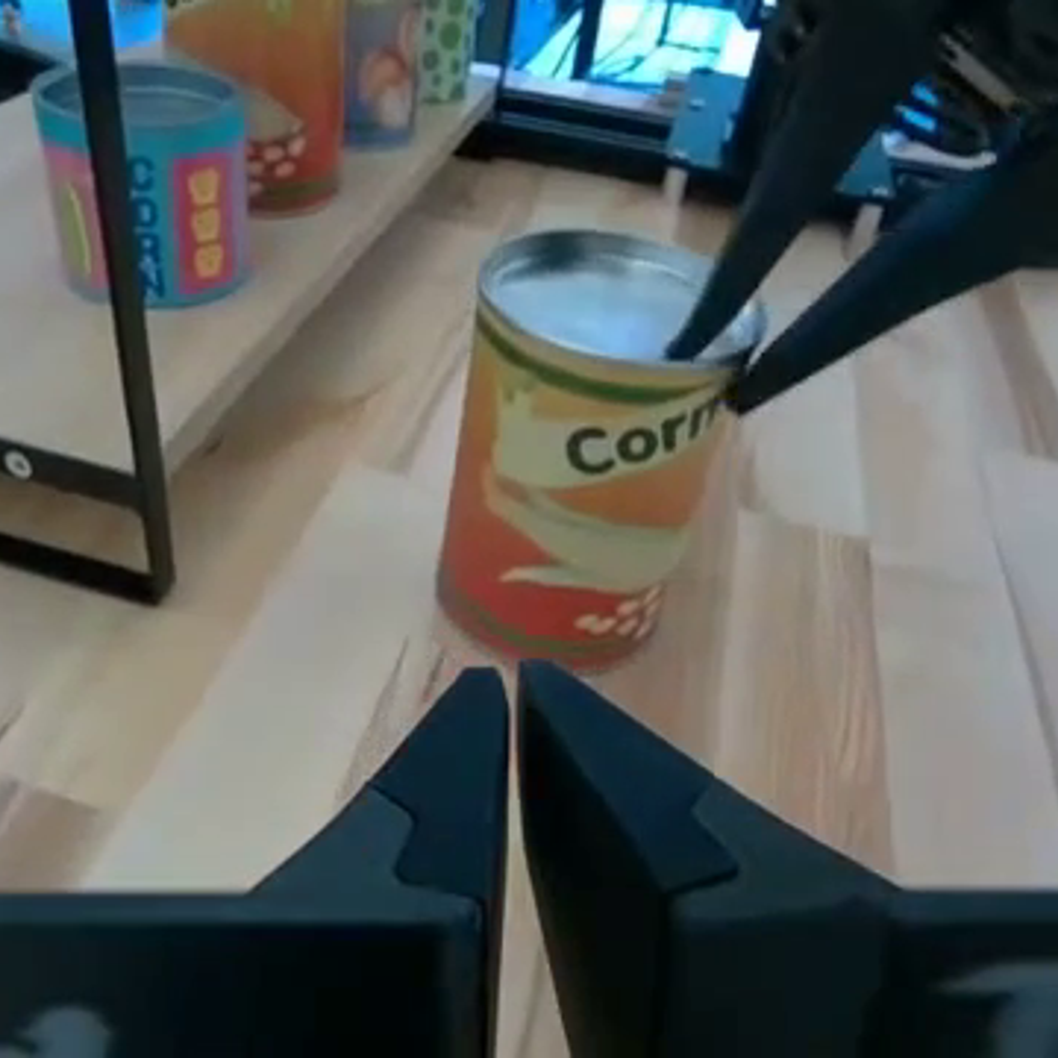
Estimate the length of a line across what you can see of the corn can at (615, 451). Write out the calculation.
True span ≈ 6.0 cm
Endpoints: (463, 425), (709, 468)
Apparent span = √((709 - 463)² + (468 - 425)²) = 250 px
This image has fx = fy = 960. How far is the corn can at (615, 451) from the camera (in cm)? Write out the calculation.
Distance = focal length · true span / apparent span = 960 · 6.0 / 250 = 23.0 cm
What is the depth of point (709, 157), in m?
0.518
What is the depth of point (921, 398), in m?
0.389
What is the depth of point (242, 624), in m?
0.263
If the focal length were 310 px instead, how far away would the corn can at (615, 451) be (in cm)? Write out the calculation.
Distance = focal length · true span / apparent span = 310 · 6.0 / 250 = 7.4 cm
